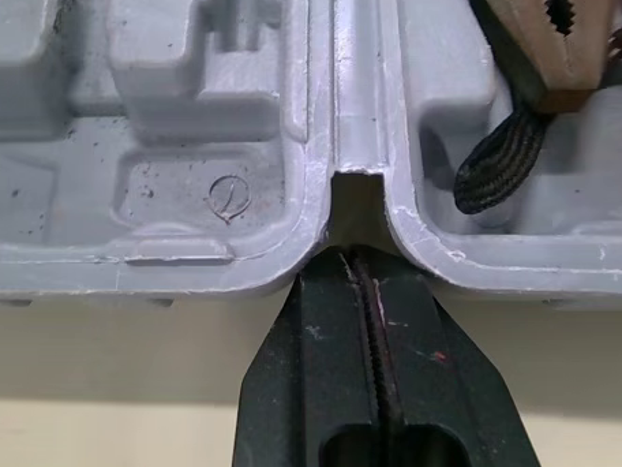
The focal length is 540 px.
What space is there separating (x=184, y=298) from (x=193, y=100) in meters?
0.037

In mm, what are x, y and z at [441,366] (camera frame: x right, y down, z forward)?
(16, 16, 64)

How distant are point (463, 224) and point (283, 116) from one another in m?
0.038

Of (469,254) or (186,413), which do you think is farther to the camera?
(186,413)

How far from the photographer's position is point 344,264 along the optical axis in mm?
83

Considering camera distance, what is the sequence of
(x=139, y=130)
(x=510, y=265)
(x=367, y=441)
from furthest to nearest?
(x=139, y=130)
(x=510, y=265)
(x=367, y=441)

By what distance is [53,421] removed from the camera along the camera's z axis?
0.109 m

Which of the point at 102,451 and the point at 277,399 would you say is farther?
the point at 102,451

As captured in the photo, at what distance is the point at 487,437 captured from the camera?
59 mm

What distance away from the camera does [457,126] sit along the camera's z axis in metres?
0.094

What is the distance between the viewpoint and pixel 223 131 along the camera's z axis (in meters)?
0.103

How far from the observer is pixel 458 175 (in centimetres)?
9.7

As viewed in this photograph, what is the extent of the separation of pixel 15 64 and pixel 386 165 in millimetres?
69

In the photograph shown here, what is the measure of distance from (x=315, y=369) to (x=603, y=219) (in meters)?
0.066

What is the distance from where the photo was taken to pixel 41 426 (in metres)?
0.109

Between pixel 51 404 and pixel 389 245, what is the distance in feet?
0.256

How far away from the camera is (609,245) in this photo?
0.262 feet

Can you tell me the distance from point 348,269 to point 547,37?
0.057 m

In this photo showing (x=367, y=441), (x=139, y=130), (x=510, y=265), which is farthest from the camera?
(x=139, y=130)

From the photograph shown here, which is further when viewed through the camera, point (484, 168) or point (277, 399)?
point (484, 168)

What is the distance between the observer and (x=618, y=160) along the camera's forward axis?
3.99 inches

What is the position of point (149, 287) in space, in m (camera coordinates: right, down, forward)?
(-0.025, 0.008, 0.082)

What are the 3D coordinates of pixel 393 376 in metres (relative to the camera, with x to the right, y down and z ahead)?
(0.010, 0.017, 0.063)
